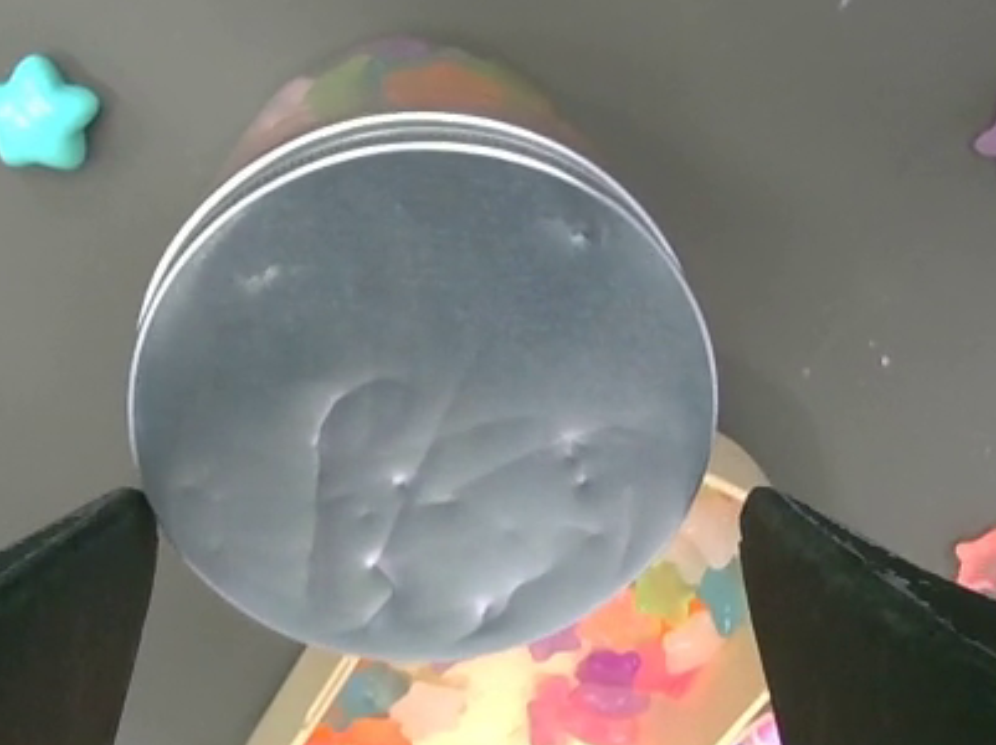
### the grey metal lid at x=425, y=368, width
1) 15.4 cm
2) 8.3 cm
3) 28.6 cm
2

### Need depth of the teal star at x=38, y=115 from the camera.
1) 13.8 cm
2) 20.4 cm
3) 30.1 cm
2

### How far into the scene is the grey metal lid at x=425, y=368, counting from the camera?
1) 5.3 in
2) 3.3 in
1

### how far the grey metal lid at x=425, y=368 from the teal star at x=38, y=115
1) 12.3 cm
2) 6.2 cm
1

